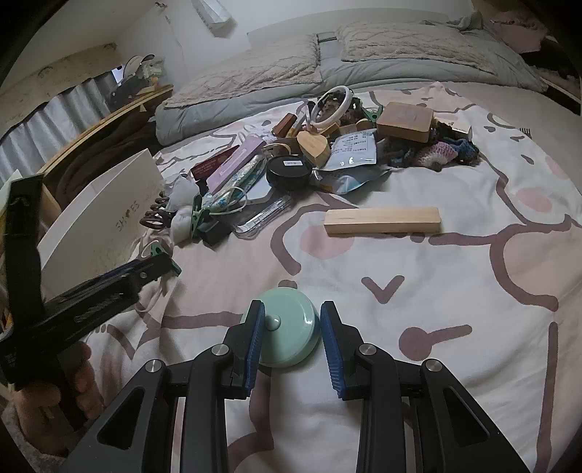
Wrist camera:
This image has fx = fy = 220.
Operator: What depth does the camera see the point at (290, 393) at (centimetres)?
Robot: Approximately 10.2 centimetres.
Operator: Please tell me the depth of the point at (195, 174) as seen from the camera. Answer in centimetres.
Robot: About 31.7 centimetres from the camera.
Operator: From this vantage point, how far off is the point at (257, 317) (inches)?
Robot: That's 4.1 inches.
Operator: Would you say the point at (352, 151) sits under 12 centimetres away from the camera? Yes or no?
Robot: no
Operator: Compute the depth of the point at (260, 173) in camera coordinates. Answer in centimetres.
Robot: Somewhere near 25.6 centimetres.
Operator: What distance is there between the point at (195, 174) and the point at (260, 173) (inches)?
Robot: It's about 5.3 inches.
